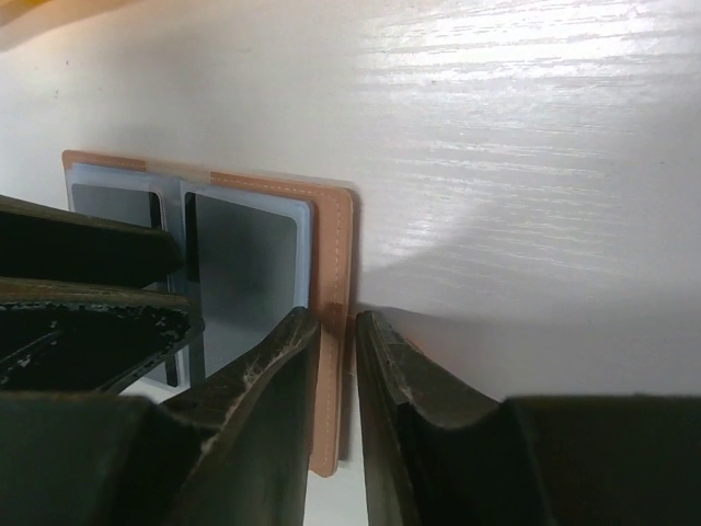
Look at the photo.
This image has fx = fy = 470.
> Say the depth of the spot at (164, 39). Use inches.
about 6.8 in
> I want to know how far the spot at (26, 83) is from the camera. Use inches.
about 9.1 in
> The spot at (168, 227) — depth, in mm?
about 187 mm
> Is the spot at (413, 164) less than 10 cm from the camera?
nope
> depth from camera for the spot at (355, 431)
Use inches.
about 6.7 in
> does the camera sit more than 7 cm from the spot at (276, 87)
yep
